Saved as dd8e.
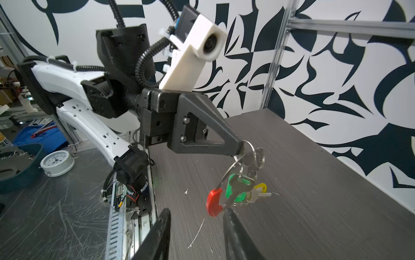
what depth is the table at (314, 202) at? 45.0 centimetres
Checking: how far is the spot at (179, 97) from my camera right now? 15.8 centimetres
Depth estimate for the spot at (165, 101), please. 14.8 centimetres
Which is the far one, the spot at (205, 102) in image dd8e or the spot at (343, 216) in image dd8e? the spot at (343, 216) in image dd8e
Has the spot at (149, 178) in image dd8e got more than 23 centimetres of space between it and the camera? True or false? true
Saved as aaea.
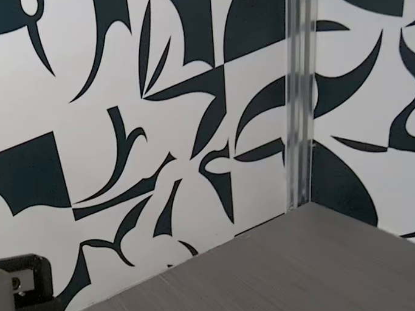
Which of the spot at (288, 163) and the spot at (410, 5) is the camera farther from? the spot at (288, 163)
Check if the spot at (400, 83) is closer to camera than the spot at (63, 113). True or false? false
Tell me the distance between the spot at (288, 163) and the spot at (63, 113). 50.0 centimetres
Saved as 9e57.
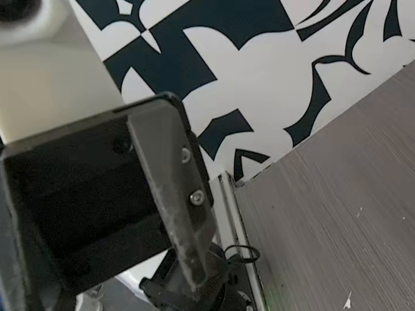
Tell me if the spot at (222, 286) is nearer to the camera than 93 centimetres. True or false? true
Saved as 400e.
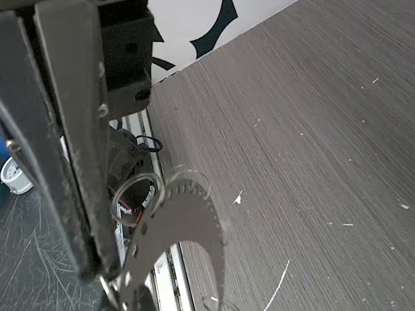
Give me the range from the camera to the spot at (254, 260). 43.6 centimetres
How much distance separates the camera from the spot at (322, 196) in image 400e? 45.2 centimetres
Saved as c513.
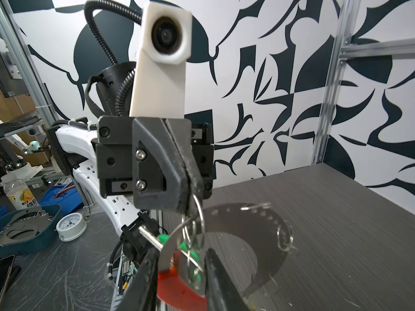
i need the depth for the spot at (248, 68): 65.1 centimetres
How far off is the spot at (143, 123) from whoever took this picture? 11.5 centimetres
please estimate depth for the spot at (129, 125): 12.6 centimetres
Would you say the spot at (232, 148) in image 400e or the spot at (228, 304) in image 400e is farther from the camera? the spot at (232, 148) in image 400e
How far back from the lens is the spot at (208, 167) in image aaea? 86.3 centimetres
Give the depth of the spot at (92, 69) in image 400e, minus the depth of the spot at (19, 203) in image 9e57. -8.3 centimetres
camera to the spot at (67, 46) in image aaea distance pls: 63.8 centimetres
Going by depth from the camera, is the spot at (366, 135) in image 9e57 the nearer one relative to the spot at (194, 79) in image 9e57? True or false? true
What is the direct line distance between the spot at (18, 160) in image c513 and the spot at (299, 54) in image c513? 146.2 centimetres
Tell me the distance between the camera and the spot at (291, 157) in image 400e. 49.3 centimetres
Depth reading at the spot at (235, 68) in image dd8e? 74.1 centimetres
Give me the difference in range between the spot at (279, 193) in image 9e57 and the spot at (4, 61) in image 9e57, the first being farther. 48.5 centimetres
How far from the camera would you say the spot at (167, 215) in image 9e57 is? 14.3 centimetres
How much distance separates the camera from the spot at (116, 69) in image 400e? 13.7 centimetres
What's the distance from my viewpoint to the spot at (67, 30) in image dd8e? 46.1 centimetres
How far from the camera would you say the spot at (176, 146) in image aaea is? 80.5 centimetres
